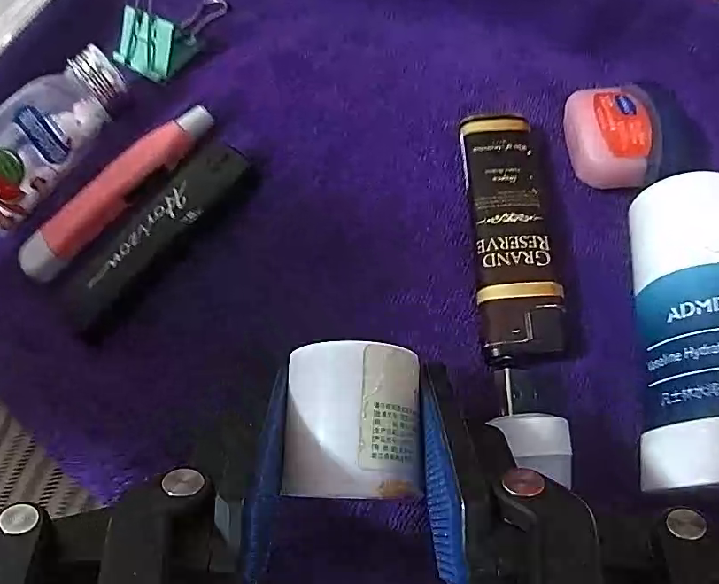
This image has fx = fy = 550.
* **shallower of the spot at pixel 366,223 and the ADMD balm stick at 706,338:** the ADMD balm stick at 706,338
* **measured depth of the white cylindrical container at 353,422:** 10.3 cm
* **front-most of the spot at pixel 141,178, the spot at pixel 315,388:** the spot at pixel 315,388
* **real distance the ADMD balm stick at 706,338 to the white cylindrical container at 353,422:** 7.7 cm
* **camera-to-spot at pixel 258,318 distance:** 15.7 cm
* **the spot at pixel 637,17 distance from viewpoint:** 15.4 cm
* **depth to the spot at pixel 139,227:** 16.5 cm
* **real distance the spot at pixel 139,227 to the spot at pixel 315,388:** 9.3 cm
